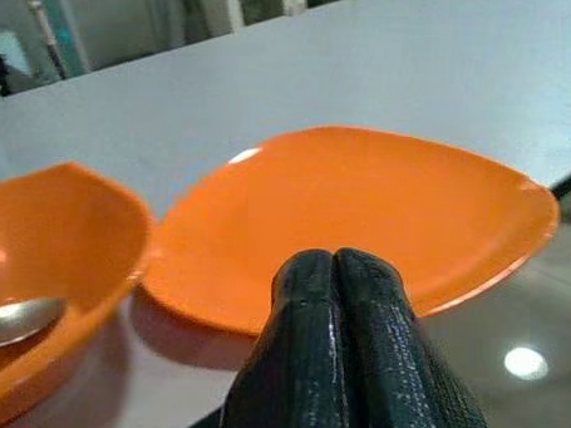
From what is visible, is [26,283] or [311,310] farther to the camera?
[26,283]

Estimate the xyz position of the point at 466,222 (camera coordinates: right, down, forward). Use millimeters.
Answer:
(104, 5, 296)

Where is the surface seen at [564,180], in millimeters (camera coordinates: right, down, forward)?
(177, -21, 325)

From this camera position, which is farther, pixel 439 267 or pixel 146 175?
pixel 146 175

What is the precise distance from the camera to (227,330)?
226 mm

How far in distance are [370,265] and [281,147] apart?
31.8cm

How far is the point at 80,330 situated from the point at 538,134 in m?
0.350

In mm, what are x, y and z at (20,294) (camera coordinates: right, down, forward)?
(-142, 43, 277)

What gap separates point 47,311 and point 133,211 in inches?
2.56

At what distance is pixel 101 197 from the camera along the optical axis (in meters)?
0.277

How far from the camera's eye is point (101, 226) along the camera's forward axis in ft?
0.895

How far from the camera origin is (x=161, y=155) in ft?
1.507

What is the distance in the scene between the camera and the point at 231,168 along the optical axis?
1.243 feet

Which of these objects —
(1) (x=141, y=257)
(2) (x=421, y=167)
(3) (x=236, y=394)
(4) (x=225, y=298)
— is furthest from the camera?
(2) (x=421, y=167)

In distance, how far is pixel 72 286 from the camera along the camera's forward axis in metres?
0.274

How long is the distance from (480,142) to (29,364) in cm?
33.8

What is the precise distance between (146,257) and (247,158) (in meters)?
0.191

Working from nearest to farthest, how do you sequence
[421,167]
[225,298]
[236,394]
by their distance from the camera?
1. [236,394]
2. [225,298]
3. [421,167]

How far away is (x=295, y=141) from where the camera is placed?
1.328 feet

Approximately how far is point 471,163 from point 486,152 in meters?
0.045

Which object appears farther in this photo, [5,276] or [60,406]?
[5,276]

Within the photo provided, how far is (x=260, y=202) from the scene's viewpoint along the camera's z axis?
0.348 metres

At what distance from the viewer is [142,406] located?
0.212 m
